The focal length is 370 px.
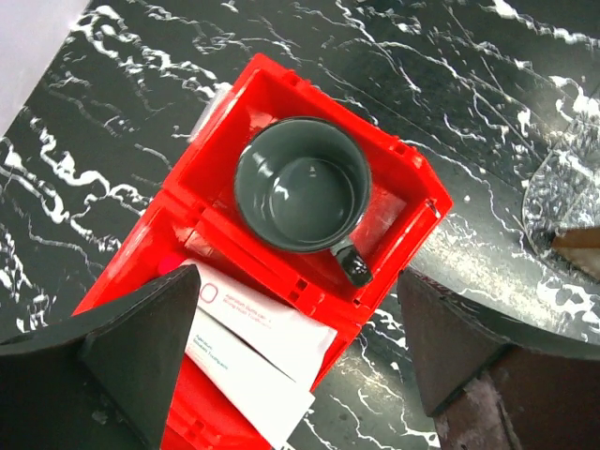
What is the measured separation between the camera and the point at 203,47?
1.143 ft

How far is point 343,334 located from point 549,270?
0.181 meters

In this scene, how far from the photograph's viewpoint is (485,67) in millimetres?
313

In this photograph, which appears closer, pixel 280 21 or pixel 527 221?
pixel 527 221

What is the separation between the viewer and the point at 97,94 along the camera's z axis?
14.22 inches

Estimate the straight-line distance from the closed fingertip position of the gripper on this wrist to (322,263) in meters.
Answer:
0.171

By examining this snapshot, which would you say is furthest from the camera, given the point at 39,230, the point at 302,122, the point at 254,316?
the point at 39,230

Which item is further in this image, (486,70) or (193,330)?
(486,70)

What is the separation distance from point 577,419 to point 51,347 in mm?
90

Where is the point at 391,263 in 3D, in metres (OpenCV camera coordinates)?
(0.067, 0.027, 0.274)

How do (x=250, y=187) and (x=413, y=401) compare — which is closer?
(x=250, y=187)

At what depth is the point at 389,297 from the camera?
315mm

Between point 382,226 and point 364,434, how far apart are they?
7.09 inches

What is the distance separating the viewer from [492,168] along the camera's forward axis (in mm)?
309

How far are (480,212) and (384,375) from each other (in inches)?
6.35

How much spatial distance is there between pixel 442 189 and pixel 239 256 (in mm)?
154

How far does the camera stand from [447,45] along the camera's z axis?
0.318 m

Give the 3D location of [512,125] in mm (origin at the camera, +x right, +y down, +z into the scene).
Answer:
(179, -88, 308)

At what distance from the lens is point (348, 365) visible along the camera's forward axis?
0.317m

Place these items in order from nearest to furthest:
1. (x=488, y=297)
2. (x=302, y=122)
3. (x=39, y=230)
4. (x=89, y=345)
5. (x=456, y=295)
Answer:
(x=89, y=345)
(x=456, y=295)
(x=302, y=122)
(x=488, y=297)
(x=39, y=230)

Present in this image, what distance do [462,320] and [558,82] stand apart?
0.314 m

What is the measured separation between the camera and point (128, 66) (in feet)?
1.175

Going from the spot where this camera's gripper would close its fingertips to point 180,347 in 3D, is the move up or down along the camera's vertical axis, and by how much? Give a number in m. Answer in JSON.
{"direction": "down", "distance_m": 0.023}

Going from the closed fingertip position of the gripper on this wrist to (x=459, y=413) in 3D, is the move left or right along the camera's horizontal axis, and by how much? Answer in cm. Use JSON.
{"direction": "right", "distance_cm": 4.1}

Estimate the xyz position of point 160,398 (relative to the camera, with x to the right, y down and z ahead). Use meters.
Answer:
(-0.043, 0.052, 0.112)

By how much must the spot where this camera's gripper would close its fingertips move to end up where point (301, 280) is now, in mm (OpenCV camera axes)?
(2, 16, 100)

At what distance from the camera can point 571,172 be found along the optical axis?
11.77 inches
